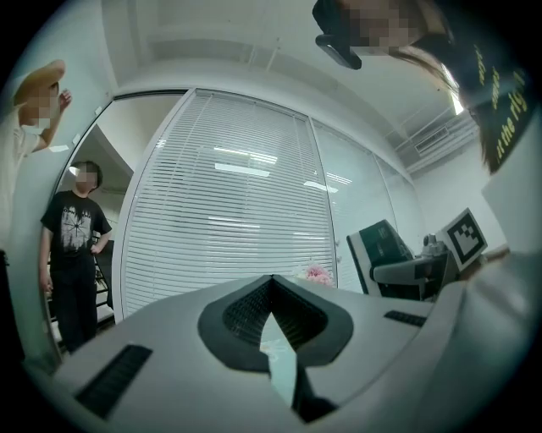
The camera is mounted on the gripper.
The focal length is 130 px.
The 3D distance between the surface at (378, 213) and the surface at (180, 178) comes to 1.538m.
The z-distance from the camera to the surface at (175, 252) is 0.451m.
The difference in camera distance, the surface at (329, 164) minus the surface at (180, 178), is 0.397m.
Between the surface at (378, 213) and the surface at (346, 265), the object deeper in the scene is the surface at (378, 213).
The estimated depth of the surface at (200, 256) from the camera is 0.482m.
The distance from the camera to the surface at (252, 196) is 0.647m.
